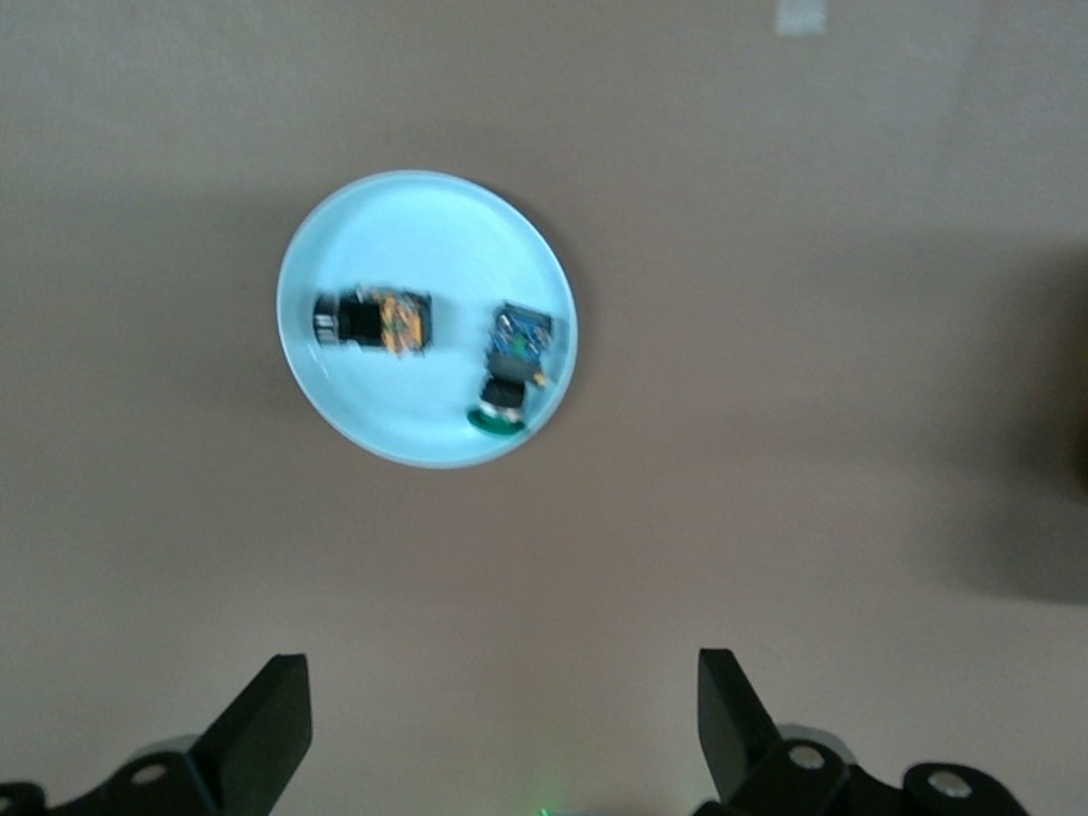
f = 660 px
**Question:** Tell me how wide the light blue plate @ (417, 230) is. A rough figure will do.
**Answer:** 7 in.

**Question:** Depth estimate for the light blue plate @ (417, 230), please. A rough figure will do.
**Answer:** 16 in.

